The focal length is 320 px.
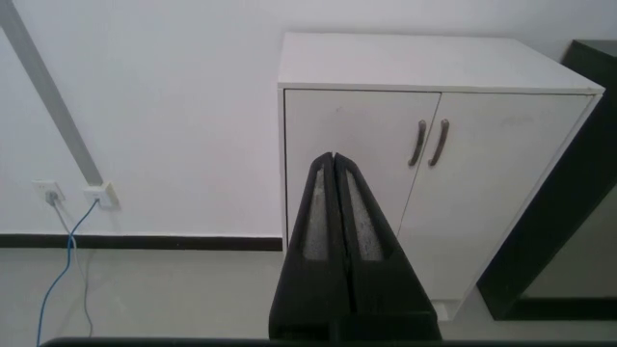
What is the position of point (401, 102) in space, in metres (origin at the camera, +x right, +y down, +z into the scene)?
(0.136, -0.110, 0.463)

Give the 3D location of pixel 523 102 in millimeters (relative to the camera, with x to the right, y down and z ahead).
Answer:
(321, -113, 470)

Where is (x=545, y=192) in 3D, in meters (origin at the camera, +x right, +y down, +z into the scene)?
(0.540, 0.032, 0.720)

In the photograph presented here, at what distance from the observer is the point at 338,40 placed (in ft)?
1.98

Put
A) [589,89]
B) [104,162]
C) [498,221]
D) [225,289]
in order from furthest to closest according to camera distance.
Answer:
[225,289] > [104,162] > [498,221] > [589,89]

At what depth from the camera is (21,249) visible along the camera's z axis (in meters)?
1.07

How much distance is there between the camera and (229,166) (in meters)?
0.87

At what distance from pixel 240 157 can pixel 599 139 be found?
772 mm

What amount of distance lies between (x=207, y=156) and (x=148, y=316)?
1.667 ft

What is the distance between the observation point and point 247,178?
0.90 meters

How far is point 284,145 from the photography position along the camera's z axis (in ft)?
1.64

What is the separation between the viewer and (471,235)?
2.187 ft

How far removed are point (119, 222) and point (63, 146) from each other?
292mm

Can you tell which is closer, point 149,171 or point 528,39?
point 528,39

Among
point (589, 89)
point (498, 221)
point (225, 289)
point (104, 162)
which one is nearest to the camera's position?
point (589, 89)

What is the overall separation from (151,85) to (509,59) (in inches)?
28.36

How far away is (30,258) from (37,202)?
0.794 ft

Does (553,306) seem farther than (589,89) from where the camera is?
Yes

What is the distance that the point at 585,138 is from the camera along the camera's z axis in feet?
2.05

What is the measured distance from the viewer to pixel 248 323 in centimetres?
91.5

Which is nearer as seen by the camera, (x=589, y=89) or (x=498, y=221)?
(x=589, y=89)

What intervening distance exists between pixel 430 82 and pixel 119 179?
2.770 ft

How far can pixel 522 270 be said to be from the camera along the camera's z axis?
0.79 meters
